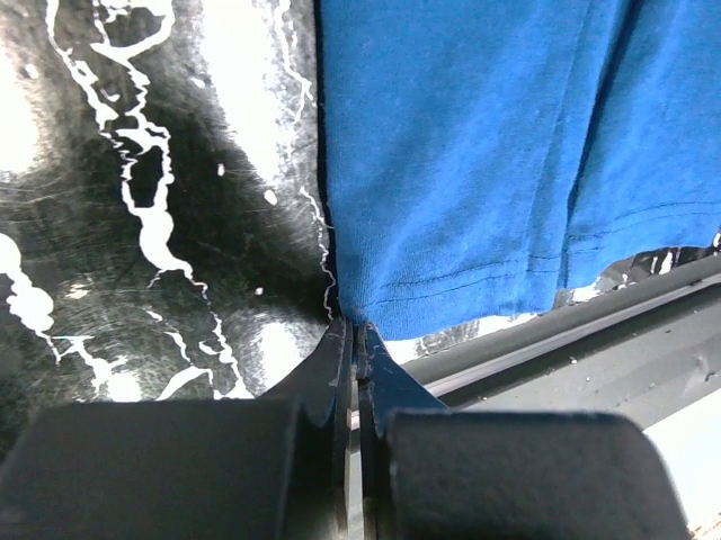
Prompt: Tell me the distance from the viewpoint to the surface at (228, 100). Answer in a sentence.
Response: The depth is 10.3 centimetres.

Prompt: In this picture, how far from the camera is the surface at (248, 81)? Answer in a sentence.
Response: It's roughly 10.3 centimetres from the lens.

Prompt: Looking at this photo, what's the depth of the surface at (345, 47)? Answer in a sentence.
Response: I'd estimate 10.5 centimetres.

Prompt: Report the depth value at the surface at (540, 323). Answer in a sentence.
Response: The camera is 21.3 centimetres from the surface at (540, 323).

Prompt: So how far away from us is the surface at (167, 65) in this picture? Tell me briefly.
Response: About 9.5 centimetres.

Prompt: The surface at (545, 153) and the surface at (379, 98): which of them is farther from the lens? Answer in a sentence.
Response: The more distant is the surface at (545, 153).

